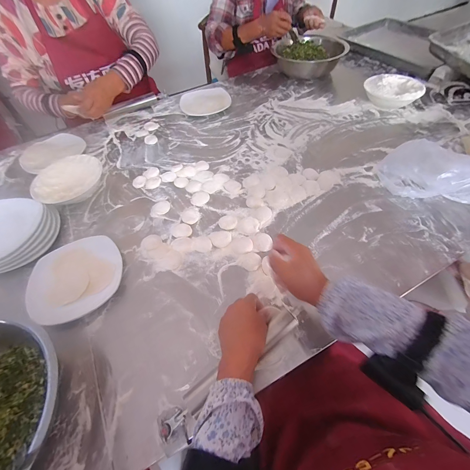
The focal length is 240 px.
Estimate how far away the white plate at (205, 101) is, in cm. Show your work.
Endpoints: (179, 107), (230, 97)
Physical size ≈ 18.7 cm
Size in pixels = √((230 - 179)² + (107 - 97)²) = 52 px
Distance from the camera = focal length · physical size / size in pixels = 240 · 18.7 / 52 = 86.3 cm
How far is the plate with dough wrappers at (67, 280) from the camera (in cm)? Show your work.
Endpoints: (25, 305), (122, 257)
Physical size ≈ 21.7 cm
Size in pixels = √((122 - 25)² + (305 - 257)²) = 108 px
Distance from the camera = focal length · physical size / size in pixels = 240 · 21.7 / 108 = 48.2 cm
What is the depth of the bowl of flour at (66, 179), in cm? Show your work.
Endpoints: (29, 188), (102, 173)
Physical size ≈ 19.4 cm
Size in pixels = √((102 - 29)² + (188 - 173)²) = 75 px
Distance from the camera = focal length · physical size / size in pixels = 240 · 19.4 / 75 = 62.1 cm
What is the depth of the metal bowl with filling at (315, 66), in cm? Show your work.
Endpoints: (274, 56), (349, 46)
Physical size ≈ 29.4 cm
Size in pixels = √((349 - 274)² + (56 - 46)²) = 76 px
Distance from the camera = focal length · physical size / size in pixels = 240 · 29.4 / 76 = 92.8 cm
